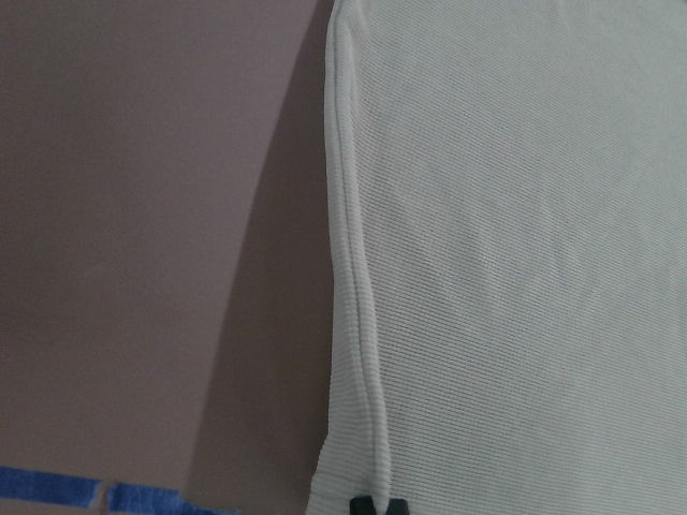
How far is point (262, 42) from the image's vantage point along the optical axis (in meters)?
0.22

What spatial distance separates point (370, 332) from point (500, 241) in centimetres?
11.3

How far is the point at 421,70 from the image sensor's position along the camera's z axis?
25.6 cm

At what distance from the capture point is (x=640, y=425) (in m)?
0.29

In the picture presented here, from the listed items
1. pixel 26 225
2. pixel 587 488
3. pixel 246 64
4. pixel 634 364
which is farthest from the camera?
pixel 634 364

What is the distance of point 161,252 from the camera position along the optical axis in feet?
0.65

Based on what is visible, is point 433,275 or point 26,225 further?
point 433,275

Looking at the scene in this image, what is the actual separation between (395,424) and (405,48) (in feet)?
0.60

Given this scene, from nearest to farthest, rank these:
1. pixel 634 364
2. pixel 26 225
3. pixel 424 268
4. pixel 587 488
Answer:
pixel 26 225 → pixel 424 268 → pixel 587 488 → pixel 634 364

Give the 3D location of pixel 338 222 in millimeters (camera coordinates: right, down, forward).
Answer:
(-2, -16, 207)

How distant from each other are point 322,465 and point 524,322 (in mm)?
136

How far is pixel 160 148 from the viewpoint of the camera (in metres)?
0.20

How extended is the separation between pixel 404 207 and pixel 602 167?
14.1 cm

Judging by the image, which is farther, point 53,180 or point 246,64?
point 246,64

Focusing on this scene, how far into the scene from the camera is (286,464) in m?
0.20

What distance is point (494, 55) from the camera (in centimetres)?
27.6

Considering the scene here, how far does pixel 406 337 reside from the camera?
234 millimetres

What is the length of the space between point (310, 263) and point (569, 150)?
174 mm

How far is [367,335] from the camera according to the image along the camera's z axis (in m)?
0.18

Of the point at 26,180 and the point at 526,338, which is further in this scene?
the point at 526,338

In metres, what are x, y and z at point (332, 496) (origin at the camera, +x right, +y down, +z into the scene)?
(-0.004, 0.081, 0.171)

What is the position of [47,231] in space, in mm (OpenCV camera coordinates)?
(-108, -11, 182)

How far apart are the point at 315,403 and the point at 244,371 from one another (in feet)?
0.11
